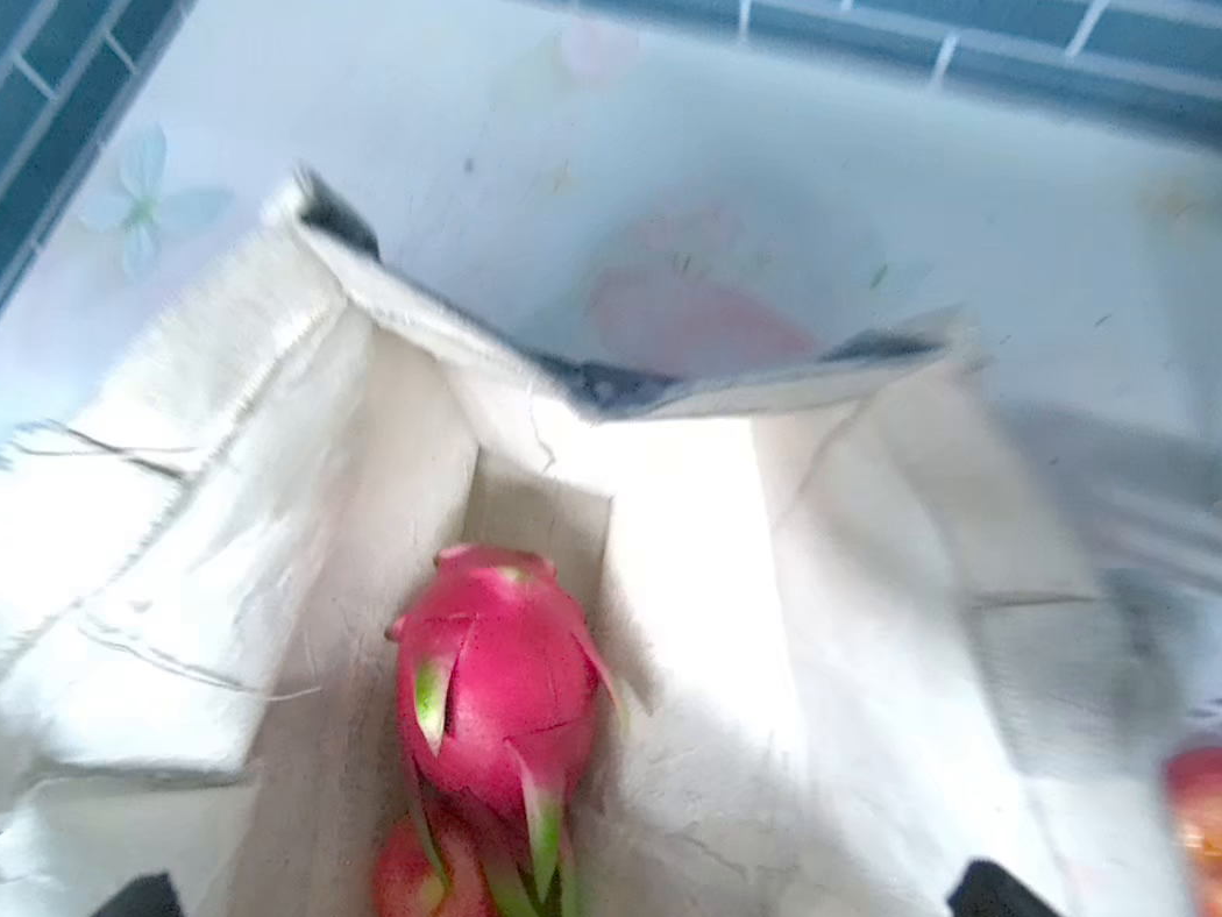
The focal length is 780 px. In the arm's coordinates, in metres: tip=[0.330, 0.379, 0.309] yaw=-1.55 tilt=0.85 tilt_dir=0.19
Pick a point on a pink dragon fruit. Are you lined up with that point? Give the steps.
Pink dragon fruit: at (495, 686)
Spot straight below the gripper: (659, 817)
Error right in the image ≈ -0.057 m
Error up in the image ≈ 0.045 m
Image right, in the arm's axes = (cos(yaw), sin(yaw)) = (cos(-1.55), sin(-1.55)) = (0.021, -1.000)
Image up, in the arm's axes = (-sin(yaw), cos(yaw)) = (1.000, 0.021)
Move = error right × image right + error up × image up = -0.057 × (0.021, -1.000) + 0.045 × (1.000, 0.021) = (0.044, 0.058) m
New position = tip + move = (0.330, 0.379) + (0.044, 0.058) = (0.374, 0.437) m
Length of the move = √(0.044² + 0.058²) = 0.073 m
Lined up (within 0.02 m)? 0.073 ≥ 0.02, so no
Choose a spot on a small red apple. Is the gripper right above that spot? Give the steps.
Small red apple: at (433, 891)
Spot straight below the gripper: (659, 817)
Error right in the image ≈ -0.091 m
Error up in the image ≈ -0.025 m
Image right, in the arm's axes = (cos(yaw), sin(yaw)) = (cos(-1.55), sin(-1.55)) = (0.021, -1.000)
Image up, in the arm's axes = (-sin(yaw), cos(yaw)) = (1.000, 0.021)
Move = error right × image right + error up × image up = -0.091 × (0.021, -1.000) + (-0.025) × (1.000, 0.021) = (-0.027, 0.090) m
New position = tip + move = (0.330, 0.379) + (-0.027, 0.090) = (0.303, 0.469) m
Length of the move = √((-0.027)² + 0.090²) = 0.094 m
Lined up (within 0.02 m)? 0.094 ≥ 0.02, so no
